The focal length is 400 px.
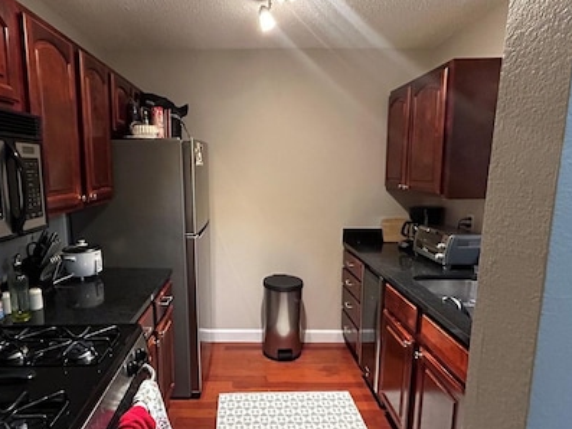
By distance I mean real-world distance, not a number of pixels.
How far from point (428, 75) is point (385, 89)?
72 cm

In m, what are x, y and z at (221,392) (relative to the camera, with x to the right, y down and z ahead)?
(-0.46, 1.24, 2.67)

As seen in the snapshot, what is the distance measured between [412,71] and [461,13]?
76cm

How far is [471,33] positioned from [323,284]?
2.11 meters

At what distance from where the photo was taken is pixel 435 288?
228 cm

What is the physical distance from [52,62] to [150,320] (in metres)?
1.26

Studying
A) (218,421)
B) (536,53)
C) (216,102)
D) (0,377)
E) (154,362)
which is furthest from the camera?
(216,102)

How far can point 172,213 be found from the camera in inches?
94.3

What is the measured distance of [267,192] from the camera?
3343mm

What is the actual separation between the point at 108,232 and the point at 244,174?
1.26m

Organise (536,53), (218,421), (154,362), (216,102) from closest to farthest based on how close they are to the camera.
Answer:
(536,53)
(154,362)
(218,421)
(216,102)

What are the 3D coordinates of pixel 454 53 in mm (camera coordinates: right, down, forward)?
(1155, -1115, 2974)

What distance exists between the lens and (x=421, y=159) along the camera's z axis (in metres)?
2.70

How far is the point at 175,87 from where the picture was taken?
315cm

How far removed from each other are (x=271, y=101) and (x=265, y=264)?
4.44 ft

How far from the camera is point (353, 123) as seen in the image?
3354 millimetres

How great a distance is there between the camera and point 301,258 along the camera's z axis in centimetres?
344

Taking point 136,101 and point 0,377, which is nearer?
point 0,377

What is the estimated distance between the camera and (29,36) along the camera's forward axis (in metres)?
1.46

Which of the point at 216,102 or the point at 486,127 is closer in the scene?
the point at 486,127

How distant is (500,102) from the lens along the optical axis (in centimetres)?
61

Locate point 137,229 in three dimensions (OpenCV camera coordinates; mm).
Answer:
(-939, 99, 2398)

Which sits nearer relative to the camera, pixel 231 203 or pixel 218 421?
pixel 218 421
